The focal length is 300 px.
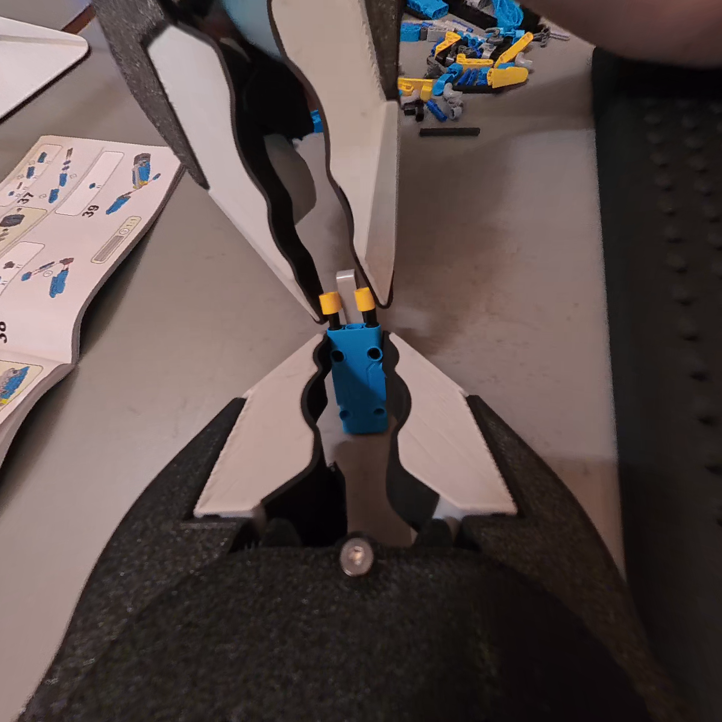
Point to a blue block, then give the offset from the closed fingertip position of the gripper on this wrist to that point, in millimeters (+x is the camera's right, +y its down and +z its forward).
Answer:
(358, 384), offset (-1, 25, -14)

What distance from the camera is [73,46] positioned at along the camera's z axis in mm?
295

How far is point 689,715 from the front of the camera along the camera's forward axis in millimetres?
104

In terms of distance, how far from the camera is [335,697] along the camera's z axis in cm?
3.8

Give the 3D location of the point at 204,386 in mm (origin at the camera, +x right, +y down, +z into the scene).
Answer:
(-88, 14, 169)

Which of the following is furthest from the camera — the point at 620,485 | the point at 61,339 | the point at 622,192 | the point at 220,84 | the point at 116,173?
the point at 116,173

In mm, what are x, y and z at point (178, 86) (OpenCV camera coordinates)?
(-59, -88, 97)

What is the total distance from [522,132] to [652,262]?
150mm

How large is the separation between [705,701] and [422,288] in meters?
0.201

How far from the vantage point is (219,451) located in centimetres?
7.5

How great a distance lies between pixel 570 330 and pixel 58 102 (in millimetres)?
453

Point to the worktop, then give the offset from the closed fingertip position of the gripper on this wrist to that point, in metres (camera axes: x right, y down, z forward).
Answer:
[488,273], offset (0.082, -0.042, 0.042)

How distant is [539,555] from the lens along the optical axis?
55mm

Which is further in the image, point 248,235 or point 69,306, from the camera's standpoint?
point 69,306

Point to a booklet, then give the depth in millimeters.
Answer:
(58, 242), 197 millimeters

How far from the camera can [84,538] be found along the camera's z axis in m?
0.142

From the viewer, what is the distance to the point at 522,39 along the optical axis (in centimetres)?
27.6

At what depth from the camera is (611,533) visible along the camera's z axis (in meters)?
0.140

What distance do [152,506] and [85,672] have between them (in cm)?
2.5

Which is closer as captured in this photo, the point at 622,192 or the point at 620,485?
the point at 620,485
